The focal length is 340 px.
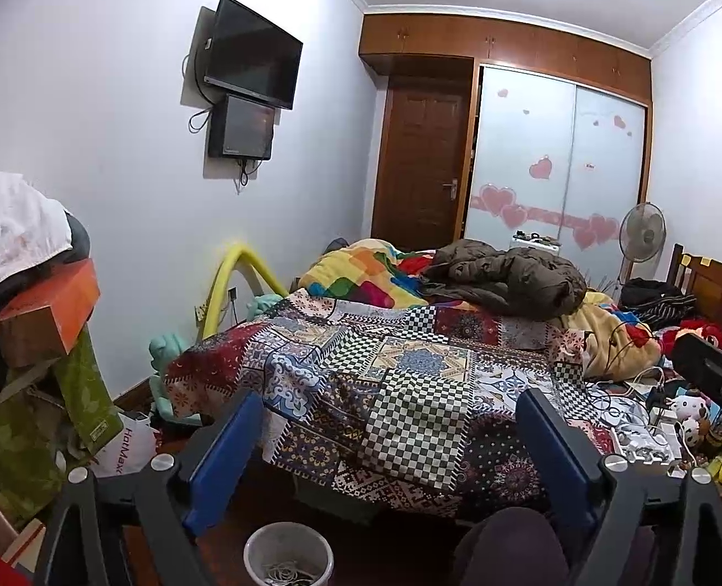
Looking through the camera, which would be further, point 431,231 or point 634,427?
point 431,231

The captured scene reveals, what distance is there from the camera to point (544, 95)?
2.060 m

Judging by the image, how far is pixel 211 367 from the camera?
27.80 inches

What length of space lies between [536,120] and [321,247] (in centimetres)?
200.5

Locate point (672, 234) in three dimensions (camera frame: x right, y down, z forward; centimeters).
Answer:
(210.1, -42.4, 155.8)

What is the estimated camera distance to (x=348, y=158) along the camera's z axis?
9.170ft

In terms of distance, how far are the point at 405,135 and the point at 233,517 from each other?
328.8 centimetres

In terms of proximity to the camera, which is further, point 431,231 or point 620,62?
point 431,231

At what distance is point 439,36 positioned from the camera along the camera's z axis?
2.151 m

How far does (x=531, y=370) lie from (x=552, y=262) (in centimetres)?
57.2

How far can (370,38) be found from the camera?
2.331 m

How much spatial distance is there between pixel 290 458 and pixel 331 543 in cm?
37.2

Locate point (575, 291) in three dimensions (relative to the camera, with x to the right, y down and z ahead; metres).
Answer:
(0.680, -0.009, 0.928)

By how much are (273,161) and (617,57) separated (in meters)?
2.850

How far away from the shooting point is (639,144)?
6.158ft

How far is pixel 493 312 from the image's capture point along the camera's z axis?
1.004 metres

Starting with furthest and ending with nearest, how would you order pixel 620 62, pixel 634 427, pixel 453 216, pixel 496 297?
1. pixel 453 216
2. pixel 620 62
3. pixel 496 297
4. pixel 634 427

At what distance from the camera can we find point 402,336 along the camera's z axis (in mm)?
937

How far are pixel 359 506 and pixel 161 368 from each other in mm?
776

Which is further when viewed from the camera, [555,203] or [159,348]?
[555,203]

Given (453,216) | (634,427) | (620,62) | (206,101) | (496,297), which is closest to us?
(634,427)

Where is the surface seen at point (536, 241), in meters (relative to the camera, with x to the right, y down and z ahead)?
(1.222, -0.371, 2.141)

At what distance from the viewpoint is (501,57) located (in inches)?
80.68
